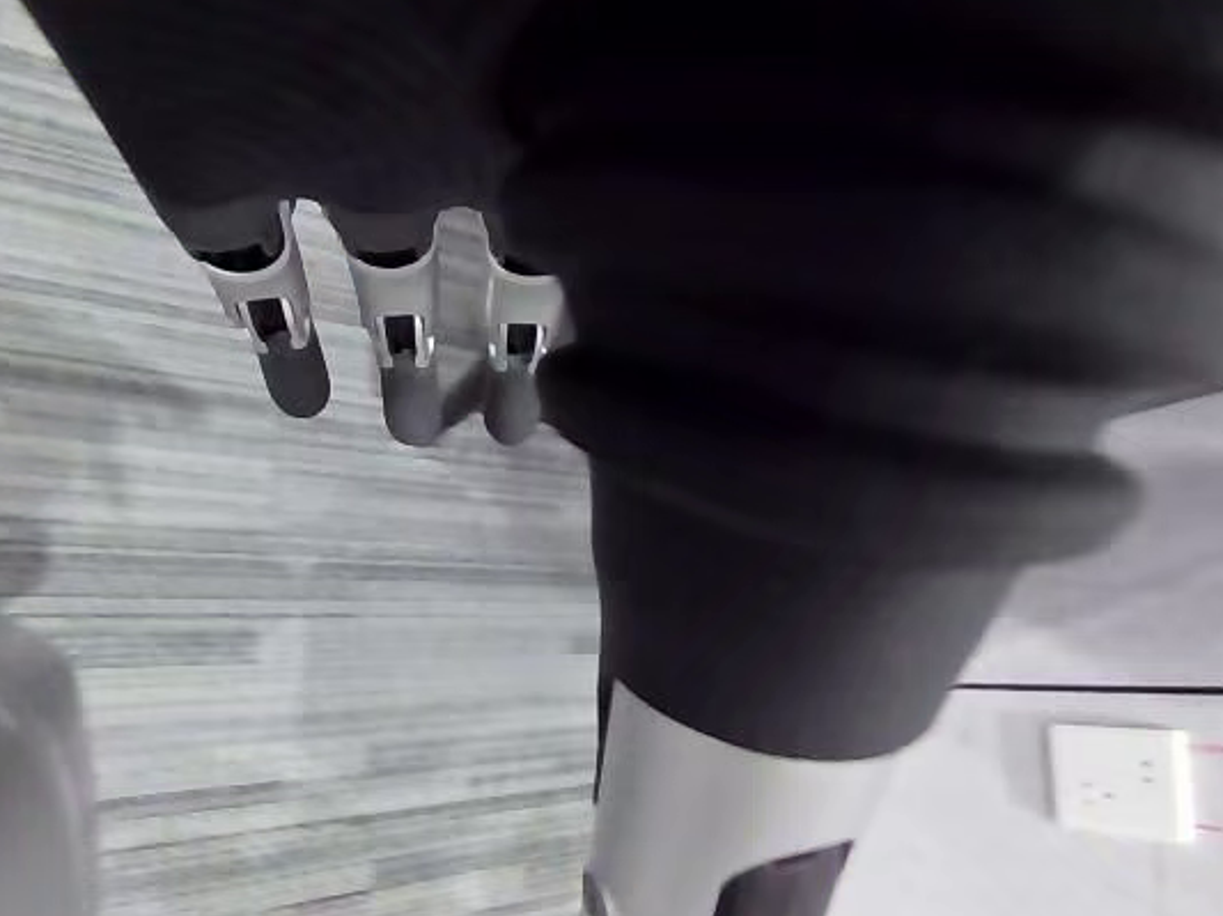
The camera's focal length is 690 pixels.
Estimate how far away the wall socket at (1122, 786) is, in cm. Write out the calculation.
Real span: about 8.8 cm
Opposite edges: (1122, 728), (1122, 836)
Apparent span = 836 - 728 = 108 px
Distance = focal length * real span / apparent span = 690 * 8.8 / 108 = 56.2 cm
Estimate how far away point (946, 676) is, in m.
0.068
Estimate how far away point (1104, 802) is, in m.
0.575
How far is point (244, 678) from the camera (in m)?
0.575
